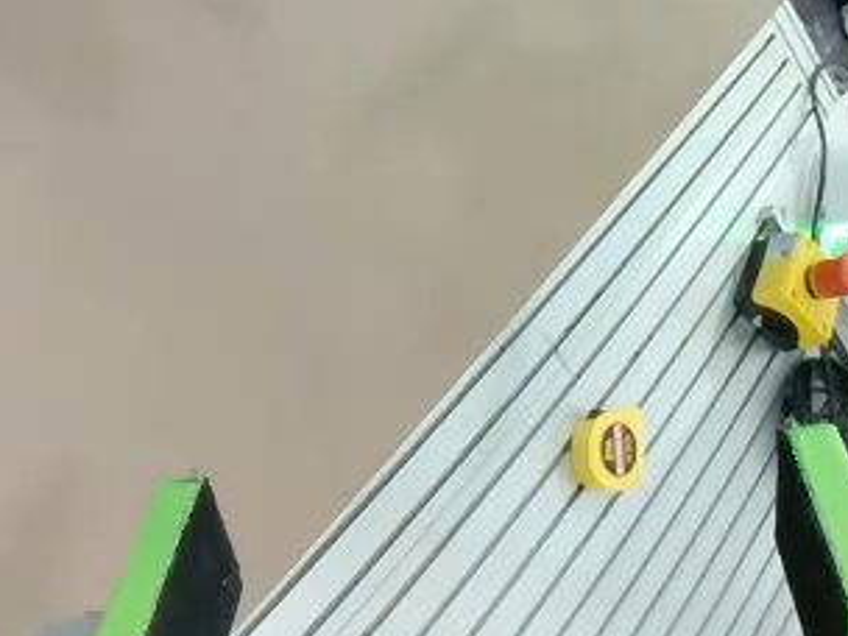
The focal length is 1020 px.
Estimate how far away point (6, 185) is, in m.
0.36
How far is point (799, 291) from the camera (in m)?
0.84
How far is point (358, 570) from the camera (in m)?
0.58
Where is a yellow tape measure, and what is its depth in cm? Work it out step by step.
Location: (612, 447)
Endpoints: (608, 411), (608, 492)
Size in the image = 492 − 411 = 81 px
Actual size ≈ 5.8 cm
Distance = focal length × actual size ÷ size in the image = 1020 × 5.8 ÷ 81 = 73.0 cm
